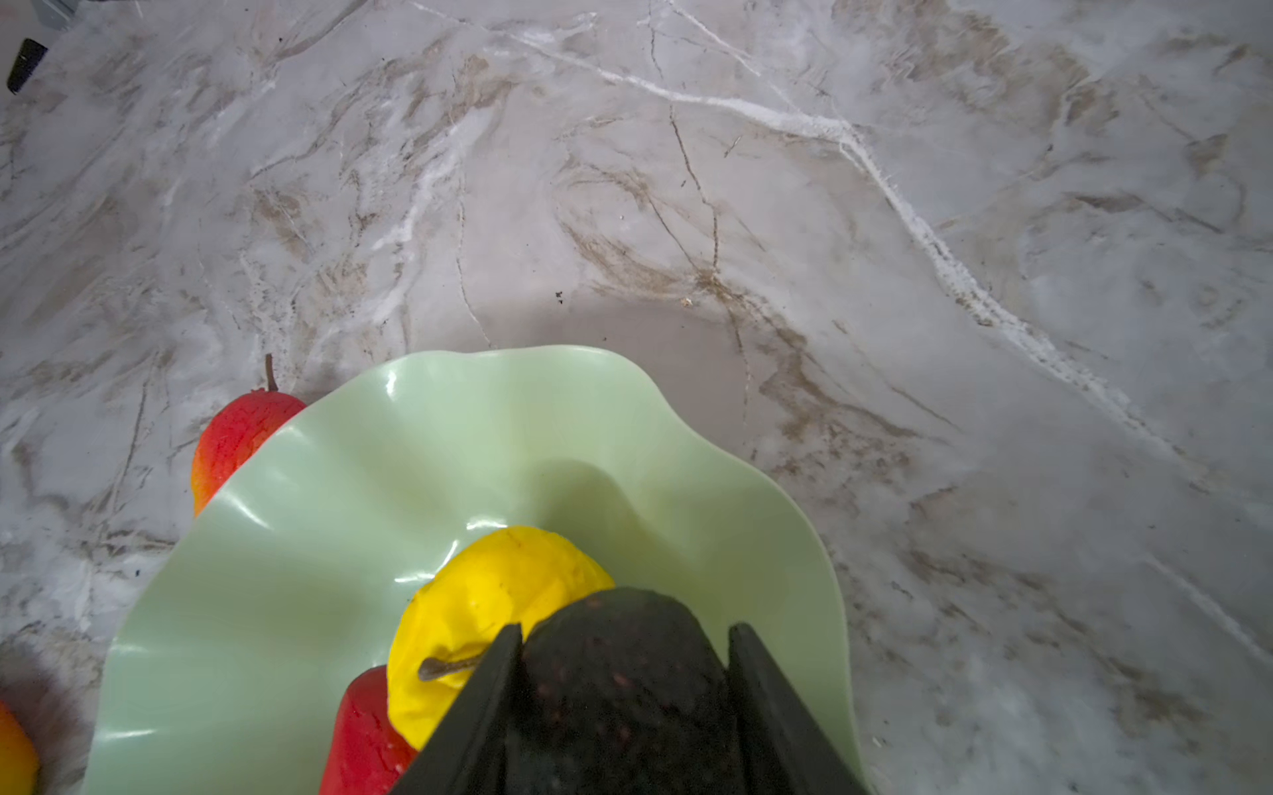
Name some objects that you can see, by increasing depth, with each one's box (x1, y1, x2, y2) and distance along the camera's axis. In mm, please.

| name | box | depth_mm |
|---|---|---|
| yellow fruit | [387, 527, 615, 749] | 123 |
| red fruit | [320, 666, 417, 795] | 138 |
| light green bowl | [84, 346, 859, 795] | 154 |
| red fruit | [191, 354, 306, 515] | 190 |

